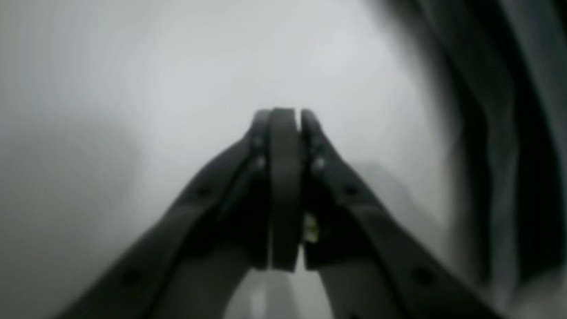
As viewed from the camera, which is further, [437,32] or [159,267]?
[437,32]

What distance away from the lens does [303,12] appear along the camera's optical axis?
0.181m

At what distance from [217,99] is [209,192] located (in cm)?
10.7

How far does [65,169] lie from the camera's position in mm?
188

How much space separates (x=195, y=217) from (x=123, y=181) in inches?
4.94

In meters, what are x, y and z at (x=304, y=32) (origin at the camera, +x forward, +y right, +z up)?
(0.182, 0.010, 0.062)

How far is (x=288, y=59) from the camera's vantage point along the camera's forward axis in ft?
0.600

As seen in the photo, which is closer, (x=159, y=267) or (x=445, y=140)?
(x=159, y=267)

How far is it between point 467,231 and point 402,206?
3.5 centimetres

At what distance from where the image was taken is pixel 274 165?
97mm

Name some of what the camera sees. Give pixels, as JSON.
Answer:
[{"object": "blurred t-shirt", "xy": [523, 74]}]

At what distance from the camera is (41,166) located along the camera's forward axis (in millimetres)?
189

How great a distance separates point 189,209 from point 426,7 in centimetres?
15.3

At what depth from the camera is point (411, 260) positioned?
0.217 ft

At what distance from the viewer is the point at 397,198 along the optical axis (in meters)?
0.182

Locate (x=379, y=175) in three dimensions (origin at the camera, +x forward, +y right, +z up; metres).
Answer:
(0.180, 0.046, -0.008)

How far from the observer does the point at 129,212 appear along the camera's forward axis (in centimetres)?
18.7
